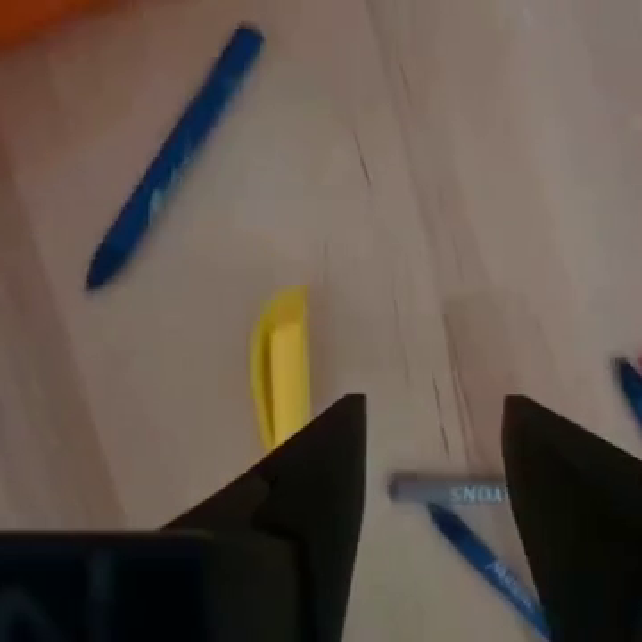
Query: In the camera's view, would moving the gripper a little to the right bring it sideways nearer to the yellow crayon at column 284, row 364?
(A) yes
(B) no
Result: (B)
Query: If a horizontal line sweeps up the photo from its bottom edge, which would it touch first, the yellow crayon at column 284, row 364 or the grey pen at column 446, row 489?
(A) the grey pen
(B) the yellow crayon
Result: (A)
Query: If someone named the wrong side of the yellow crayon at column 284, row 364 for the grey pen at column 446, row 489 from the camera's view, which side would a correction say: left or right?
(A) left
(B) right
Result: (B)
